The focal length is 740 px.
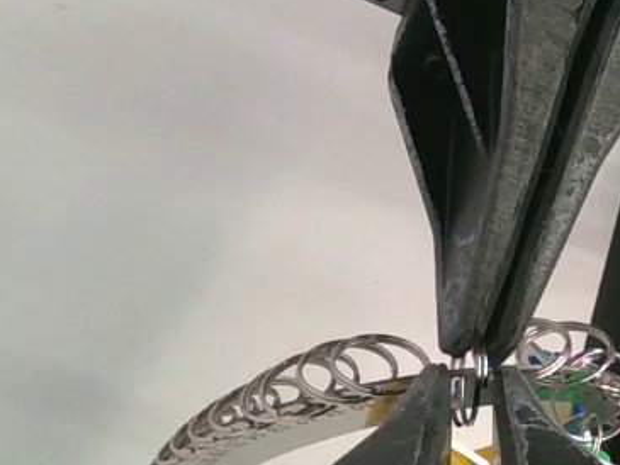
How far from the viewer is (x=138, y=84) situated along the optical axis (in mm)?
563

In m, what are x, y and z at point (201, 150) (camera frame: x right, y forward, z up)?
(-0.069, 0.528, 0.054)

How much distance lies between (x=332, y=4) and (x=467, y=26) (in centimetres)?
50.3

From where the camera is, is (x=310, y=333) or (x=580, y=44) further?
(x=310, y=333)

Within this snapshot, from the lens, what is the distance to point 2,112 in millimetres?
540

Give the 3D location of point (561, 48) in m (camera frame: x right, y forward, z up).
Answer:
(0.044, 0.125, 0.033)

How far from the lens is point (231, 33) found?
0.604 metres

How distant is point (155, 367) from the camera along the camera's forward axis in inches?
16.75

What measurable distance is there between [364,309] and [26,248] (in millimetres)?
198

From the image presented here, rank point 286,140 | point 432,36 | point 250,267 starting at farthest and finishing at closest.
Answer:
point 286,140
point 250,267
point 432,36

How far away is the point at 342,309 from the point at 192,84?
0.214 meters

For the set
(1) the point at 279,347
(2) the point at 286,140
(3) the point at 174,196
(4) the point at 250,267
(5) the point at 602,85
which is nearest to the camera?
(5) the point at 602,85

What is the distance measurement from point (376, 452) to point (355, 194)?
16.46 inches

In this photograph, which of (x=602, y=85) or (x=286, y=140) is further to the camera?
(x=286, y=140)

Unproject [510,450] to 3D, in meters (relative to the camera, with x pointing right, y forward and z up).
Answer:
(0.026, 0.093, -0.029)

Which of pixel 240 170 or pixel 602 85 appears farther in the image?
pixel 240 170

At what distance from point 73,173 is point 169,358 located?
0.490ft

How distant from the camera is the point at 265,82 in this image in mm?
572

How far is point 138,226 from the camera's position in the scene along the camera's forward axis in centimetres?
48.6

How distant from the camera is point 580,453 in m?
0.089

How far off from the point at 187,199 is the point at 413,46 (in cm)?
34.6

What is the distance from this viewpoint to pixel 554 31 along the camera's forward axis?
0.124 meters

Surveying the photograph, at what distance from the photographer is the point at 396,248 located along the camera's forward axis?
48.2 centimetres
